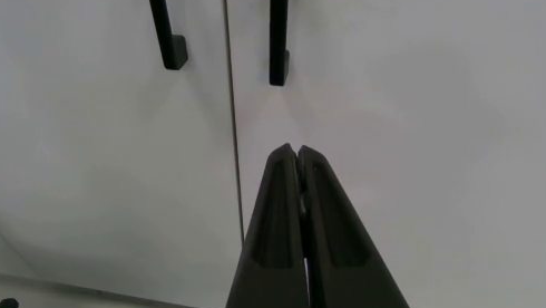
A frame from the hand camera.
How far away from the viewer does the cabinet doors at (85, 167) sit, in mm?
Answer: Approximately 395 mm.
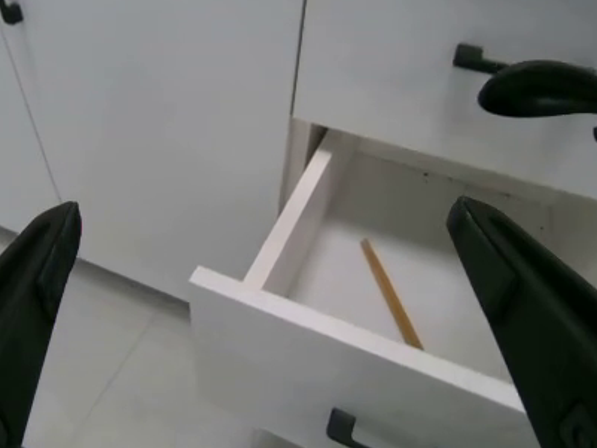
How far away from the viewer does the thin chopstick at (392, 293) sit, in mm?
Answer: Approximately 586 mm.
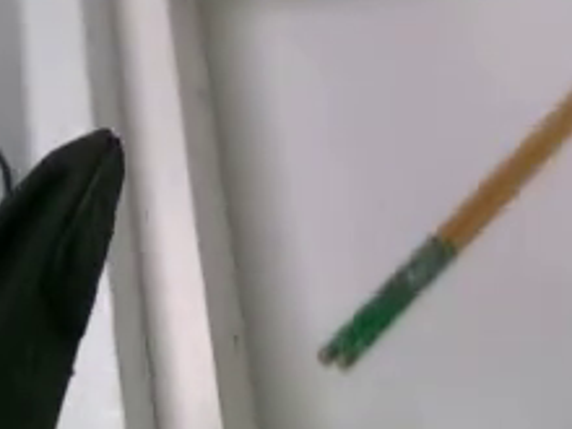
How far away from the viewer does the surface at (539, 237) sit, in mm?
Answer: Approximately 378 mm.
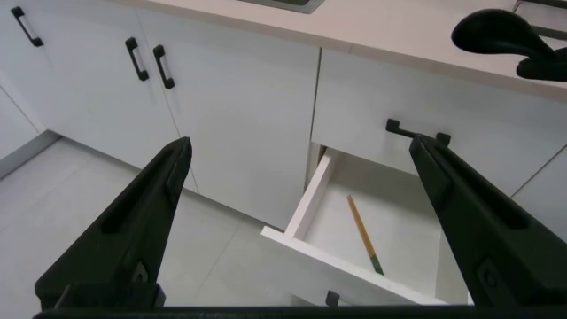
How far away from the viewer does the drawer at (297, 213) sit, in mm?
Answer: Approximately 551 mm.
